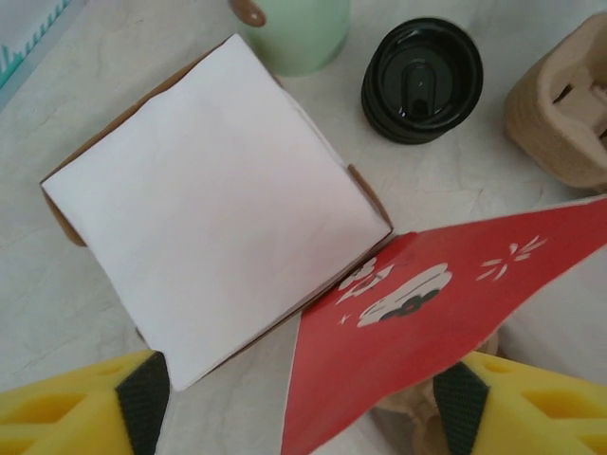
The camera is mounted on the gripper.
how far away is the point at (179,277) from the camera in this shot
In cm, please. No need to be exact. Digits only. 28
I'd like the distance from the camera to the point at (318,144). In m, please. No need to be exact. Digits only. 0.29
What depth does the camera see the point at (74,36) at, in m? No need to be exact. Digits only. 0.37
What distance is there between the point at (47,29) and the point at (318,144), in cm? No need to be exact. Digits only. 32
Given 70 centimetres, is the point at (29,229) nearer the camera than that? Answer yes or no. yes
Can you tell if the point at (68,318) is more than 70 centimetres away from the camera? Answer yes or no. no
